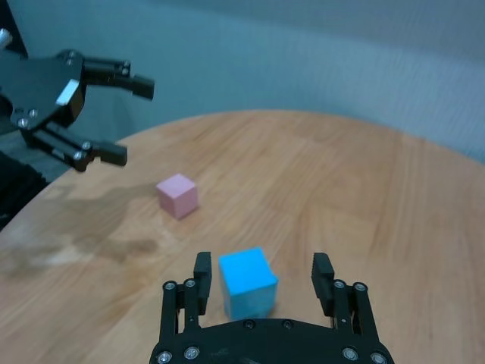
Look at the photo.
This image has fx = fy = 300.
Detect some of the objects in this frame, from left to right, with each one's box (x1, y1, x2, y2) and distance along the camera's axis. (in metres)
pink cube: [157, 174, 198, 219], 0.295 m
blue cube: [219, 247, 278, 320], 0.183 m

